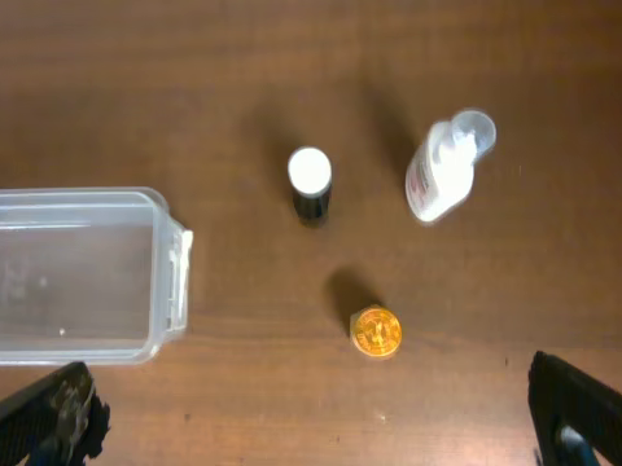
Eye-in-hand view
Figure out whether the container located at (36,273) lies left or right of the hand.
Left
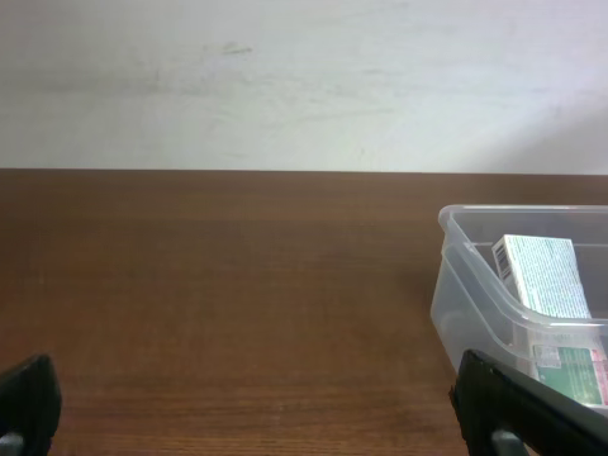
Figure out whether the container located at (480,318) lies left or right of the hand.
Right
